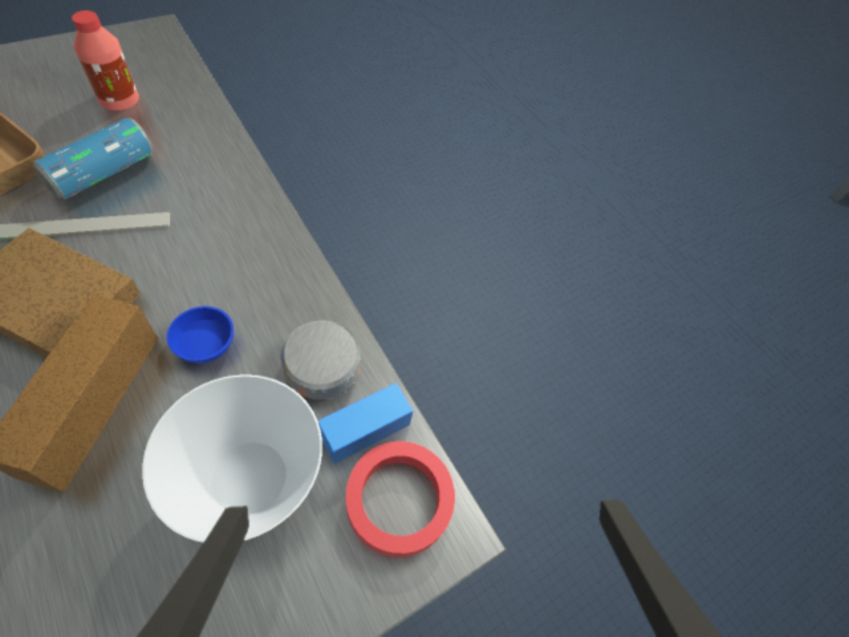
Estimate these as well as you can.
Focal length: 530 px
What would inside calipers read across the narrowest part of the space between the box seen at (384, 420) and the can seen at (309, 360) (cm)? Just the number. 2.9
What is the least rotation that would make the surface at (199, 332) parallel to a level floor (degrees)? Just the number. 0
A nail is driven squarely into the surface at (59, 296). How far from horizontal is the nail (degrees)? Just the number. 90
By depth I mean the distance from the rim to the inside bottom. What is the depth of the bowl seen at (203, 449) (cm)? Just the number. 7.7
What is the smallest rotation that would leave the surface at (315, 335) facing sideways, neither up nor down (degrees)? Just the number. 90
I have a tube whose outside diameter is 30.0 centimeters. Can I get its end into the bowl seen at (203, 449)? no
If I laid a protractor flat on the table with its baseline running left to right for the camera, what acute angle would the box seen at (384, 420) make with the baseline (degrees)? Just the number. 31
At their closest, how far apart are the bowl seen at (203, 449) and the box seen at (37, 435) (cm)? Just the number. 8.6
